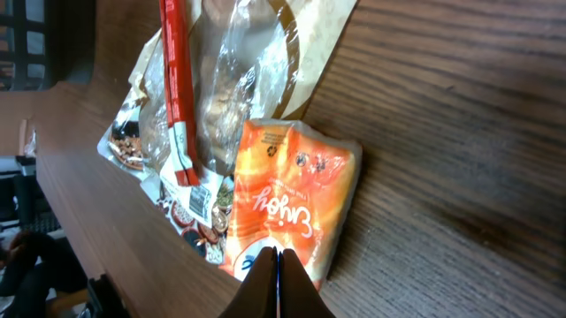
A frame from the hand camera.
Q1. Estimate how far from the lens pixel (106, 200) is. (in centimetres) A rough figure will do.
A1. 34 centimetres

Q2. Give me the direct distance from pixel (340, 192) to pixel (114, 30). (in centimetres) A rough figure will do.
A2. 30 centimetres

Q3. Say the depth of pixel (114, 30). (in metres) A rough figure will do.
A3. 0.29 metres

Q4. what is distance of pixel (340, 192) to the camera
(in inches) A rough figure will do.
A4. 4 inches

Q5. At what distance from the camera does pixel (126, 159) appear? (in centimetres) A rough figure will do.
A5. 21 centimetres

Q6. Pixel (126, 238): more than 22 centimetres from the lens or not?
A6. Yes

